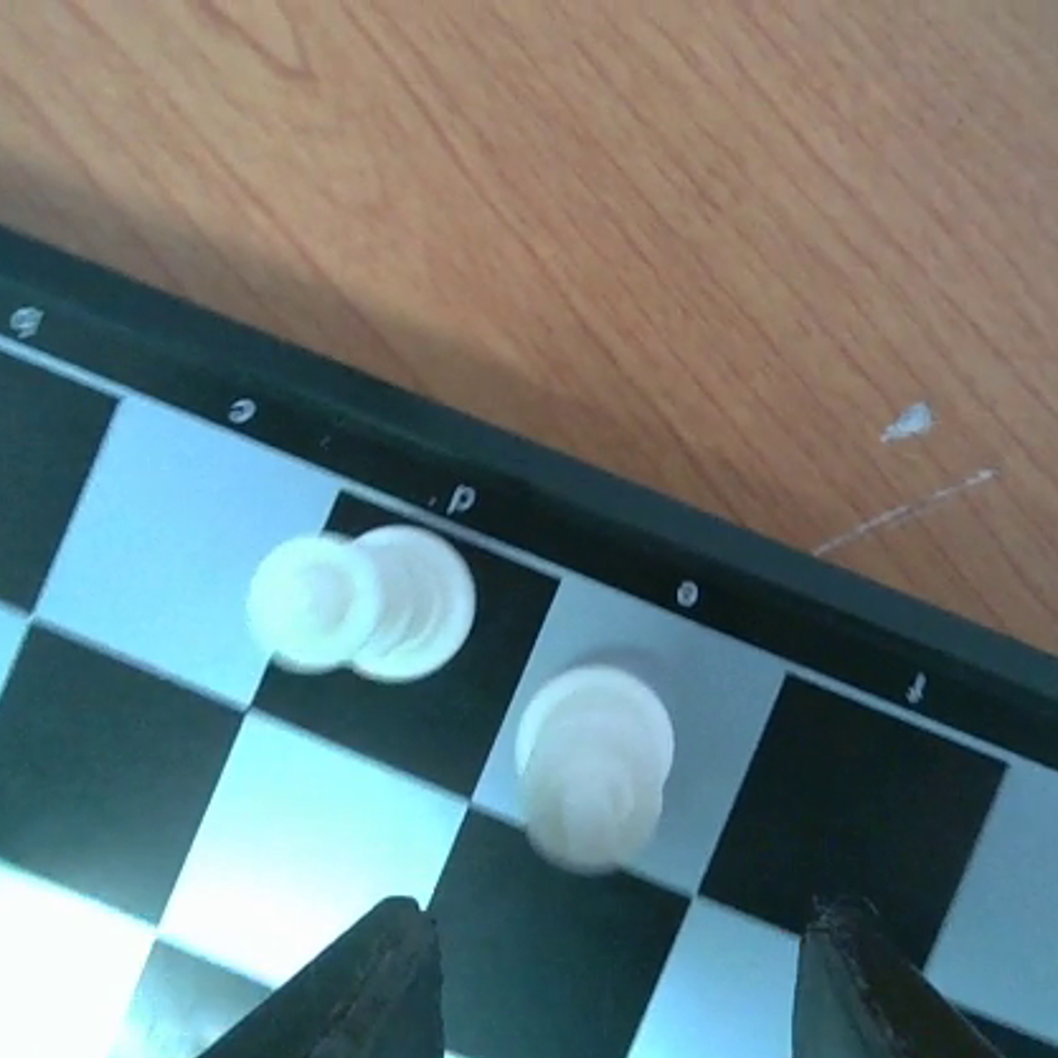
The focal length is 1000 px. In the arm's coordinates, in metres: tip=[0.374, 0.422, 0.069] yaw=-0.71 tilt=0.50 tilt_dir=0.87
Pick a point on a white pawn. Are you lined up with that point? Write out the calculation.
White pawn: at (376, 602)
Spot straight below the gripper: (631, 882)
Gap right in the picture ~ -0.024 m
Gap up in the picture ~ 0.034 m
Picture right, in the arm's axes = (cos(yaw), sin(yaw)) = (cos(-0.71), sin(-0.71)) = (0.758, -0.652)
Picture up, in the arm's axes = (-sin(yaw), cos(yaw)) = (0.652, 0.758)
Move = gap right * picture right + gap up * picture up = -0.024 * (0.758, -0.652) + 0.034 * (0.652, 0.758) = (0.004, 0.041) m
Goal = tip + move = (0.374, 0.422) + (0.004, 0.041) = (0.378, 0.463) m
Distance to move = sqrt(0.004**2 + 0.041**2) = 0.041 m
Lined up (within 0.02 m)? 0.041 >= 0.02, so no
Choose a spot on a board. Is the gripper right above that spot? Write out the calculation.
Board: at (90, 823)
Spot straight below the gripper: (631, 882)
Gap right in the picture ~ -0.071 m
Gap up in the picture ~ 0.007 m
Picture right, in the arm's axes = (cos(yaw), sin(yaw)) = (cos(-0.71), sin(-0.71)) = (0.758, -0.652)
Picture up, in the arm's axes = (-sin(yaw), cos(yaw)) = (0.652, 0.758)
Move = gap right * picture right + gap up * picture up = -0.071 * (0.758, -0.652) + 0.007 * (0.652, 0.758) = (-0.049, 0.052) m
Goal = tip + move = (0.374, 0.422) + (-0.049, 0.052) = (0.325, 0.474) m
Distance to move = sqrt((-0.049)**2 + 0.052**2) = 0.071 m
Lined up (within 0.02 m)? 0.071 >= 0.02, so no
